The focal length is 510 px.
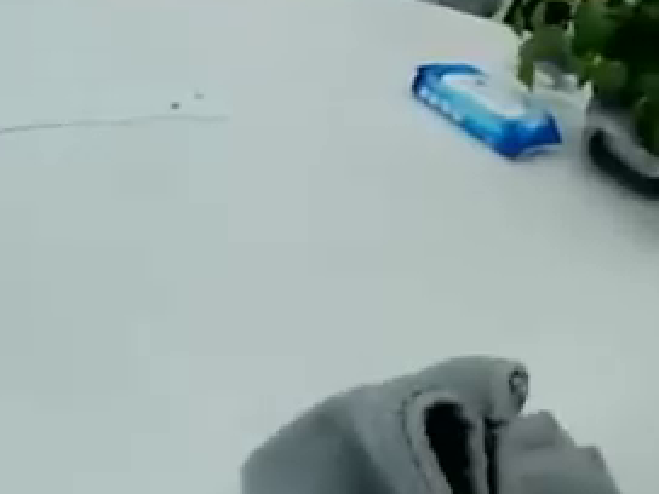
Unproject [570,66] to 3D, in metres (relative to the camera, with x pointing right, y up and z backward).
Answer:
(0.284, 0.240, -0.572)

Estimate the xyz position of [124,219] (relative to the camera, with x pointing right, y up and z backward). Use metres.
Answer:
(-0.143, 0.024, -0.336)

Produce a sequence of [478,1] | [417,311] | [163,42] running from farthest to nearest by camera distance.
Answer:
[478,1] → [163,42] → [417,311]

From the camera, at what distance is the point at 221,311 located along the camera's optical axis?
11.56 inches

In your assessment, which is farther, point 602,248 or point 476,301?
point 602,248

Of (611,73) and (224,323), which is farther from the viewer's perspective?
(611,73)

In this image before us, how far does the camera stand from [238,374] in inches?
10.40

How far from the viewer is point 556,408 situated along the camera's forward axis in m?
0.285

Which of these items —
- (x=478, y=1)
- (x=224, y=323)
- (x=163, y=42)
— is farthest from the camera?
(x=478, y=1)

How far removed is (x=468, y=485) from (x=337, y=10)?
83.4 cm

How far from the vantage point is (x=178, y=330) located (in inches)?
10.94

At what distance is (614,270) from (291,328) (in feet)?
1.023

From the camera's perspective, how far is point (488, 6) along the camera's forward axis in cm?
213.6

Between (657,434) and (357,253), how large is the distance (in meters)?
0.247

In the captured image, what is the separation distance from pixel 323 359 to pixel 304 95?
0.331 m

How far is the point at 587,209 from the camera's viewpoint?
500 millimetres

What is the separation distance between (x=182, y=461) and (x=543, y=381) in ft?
0.738

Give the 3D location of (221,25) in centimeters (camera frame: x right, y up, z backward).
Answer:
(-16.3, 30.2, -65.1)

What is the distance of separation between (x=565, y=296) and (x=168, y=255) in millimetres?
296

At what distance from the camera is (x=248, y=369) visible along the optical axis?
26.8cm

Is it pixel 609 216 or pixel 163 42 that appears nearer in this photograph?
pixel 609 216

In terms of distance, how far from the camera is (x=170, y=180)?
1.236 ft

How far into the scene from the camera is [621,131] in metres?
0.508
